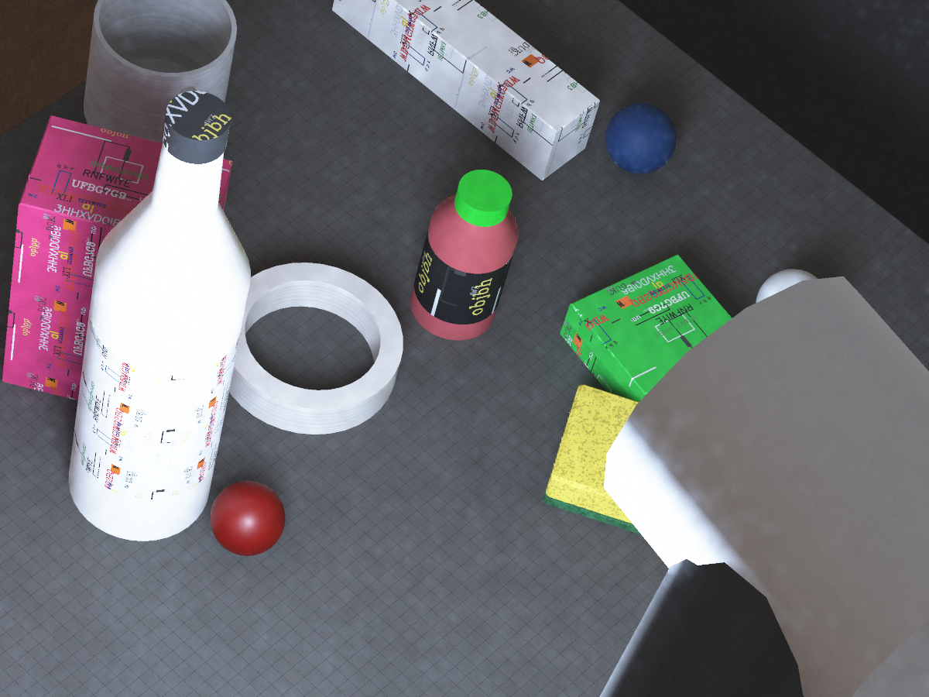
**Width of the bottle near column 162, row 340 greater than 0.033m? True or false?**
true

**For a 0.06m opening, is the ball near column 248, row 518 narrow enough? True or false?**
true

